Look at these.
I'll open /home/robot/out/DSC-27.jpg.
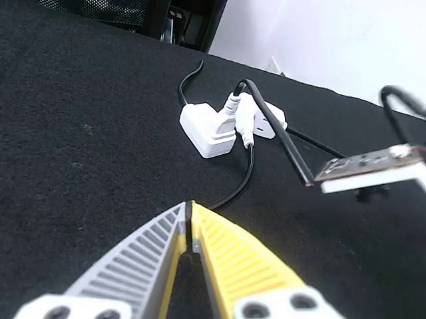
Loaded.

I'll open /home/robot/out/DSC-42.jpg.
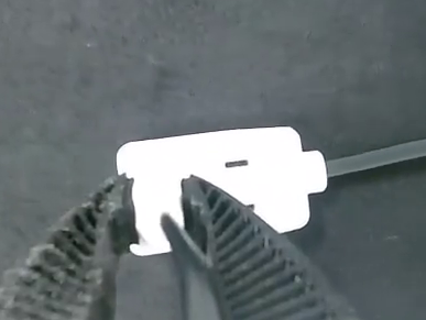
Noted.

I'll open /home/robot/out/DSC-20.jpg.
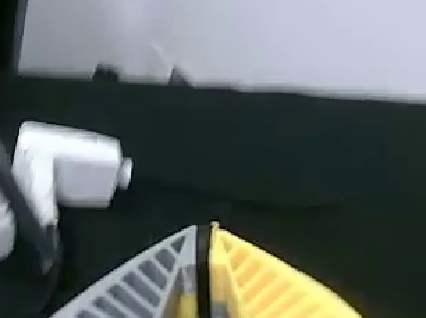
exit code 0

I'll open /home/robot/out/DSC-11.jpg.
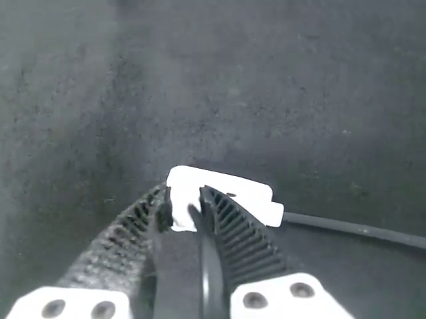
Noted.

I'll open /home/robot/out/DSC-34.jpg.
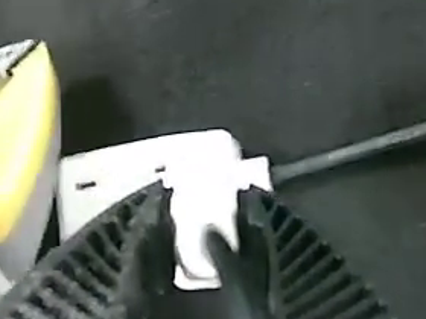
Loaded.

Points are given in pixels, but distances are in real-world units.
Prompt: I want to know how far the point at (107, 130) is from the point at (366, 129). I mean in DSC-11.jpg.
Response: About 13.6cm apart.

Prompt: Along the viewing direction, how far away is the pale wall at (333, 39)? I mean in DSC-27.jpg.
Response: Around 118.6cm.

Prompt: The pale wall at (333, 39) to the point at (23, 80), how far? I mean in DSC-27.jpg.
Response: About 121.1cm, straight-line.

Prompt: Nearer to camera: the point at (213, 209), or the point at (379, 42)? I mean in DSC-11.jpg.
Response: Going with the point at (213, 209).

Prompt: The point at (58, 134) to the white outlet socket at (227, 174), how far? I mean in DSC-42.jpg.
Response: It's about 4.8cm.

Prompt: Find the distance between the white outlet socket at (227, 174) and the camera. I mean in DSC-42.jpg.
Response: Roughly 13.5cm.

